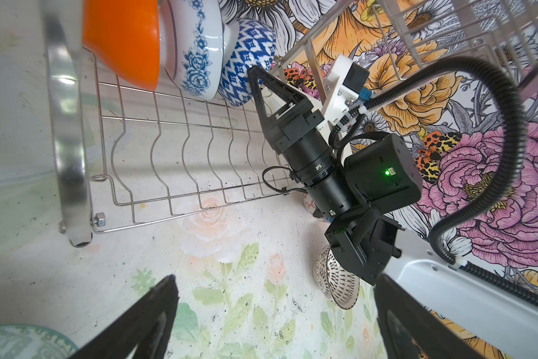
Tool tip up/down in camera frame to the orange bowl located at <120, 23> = up
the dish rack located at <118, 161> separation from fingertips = 24.6 centimetres
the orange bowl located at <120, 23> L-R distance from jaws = 12.7 centimetres left
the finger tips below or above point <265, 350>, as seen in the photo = above
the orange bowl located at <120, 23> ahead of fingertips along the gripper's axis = 14.0 centimetres
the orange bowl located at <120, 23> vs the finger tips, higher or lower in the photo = higher
